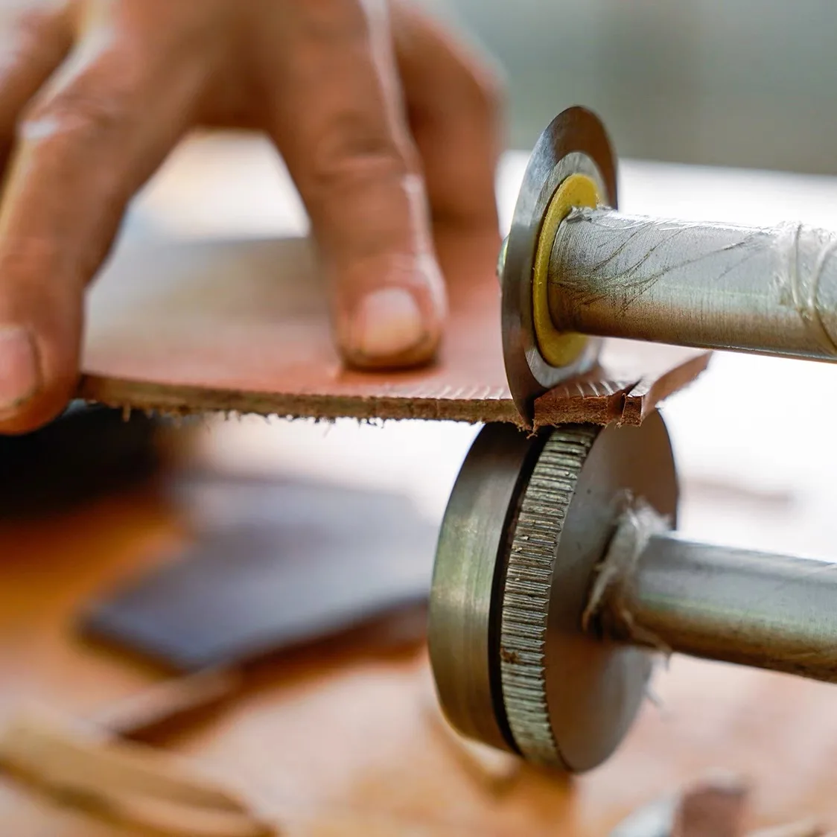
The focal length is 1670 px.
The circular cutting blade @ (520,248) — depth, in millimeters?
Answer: approx. 241 millimetres
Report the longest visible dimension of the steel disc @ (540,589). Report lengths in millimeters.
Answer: approx. 52 millimetres
